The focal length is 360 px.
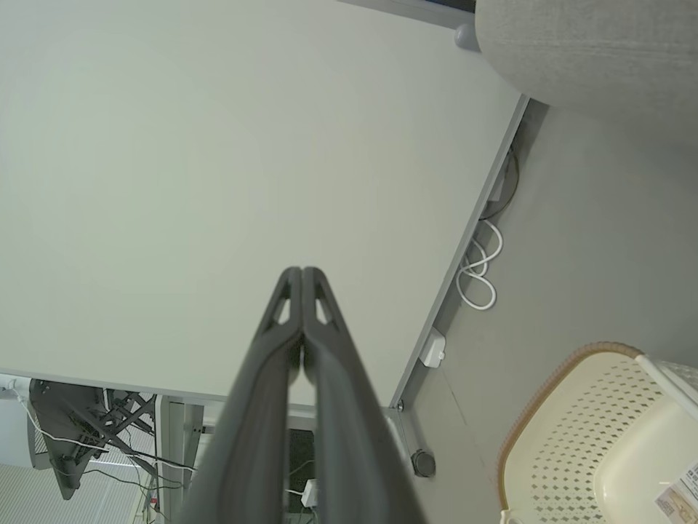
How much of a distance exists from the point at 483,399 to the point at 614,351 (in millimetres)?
479

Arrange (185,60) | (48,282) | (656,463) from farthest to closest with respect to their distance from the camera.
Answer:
(48,282) > (185,60) > (656,463)

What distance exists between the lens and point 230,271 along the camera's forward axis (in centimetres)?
78.4

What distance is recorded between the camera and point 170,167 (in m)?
0.655

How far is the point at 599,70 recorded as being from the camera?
0.787 feet

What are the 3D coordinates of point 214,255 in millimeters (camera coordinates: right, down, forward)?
(-299, -14, 760)

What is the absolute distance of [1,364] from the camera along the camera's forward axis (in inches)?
31.72

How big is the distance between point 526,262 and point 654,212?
24.9 centimetres

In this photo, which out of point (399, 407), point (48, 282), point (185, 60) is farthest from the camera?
point (399, 407)

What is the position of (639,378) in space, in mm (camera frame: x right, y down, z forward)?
(334, 135, 436)

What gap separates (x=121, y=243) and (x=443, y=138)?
706 millimetres

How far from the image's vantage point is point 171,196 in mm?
681

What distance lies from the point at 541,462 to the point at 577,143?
530 millimetres

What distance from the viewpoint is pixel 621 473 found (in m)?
0.493

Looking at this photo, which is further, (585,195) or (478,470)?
(478,470)

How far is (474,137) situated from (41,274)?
0.980 meters

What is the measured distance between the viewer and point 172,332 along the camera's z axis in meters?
0.839

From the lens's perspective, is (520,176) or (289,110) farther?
(520,176)

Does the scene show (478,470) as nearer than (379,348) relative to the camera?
Yes

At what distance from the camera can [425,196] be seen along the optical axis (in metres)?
0.776

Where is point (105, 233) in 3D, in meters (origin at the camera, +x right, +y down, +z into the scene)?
(-0.518, -0.060, 0.693)

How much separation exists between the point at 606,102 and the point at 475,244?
0.665 meters

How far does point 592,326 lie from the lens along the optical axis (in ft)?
1.937
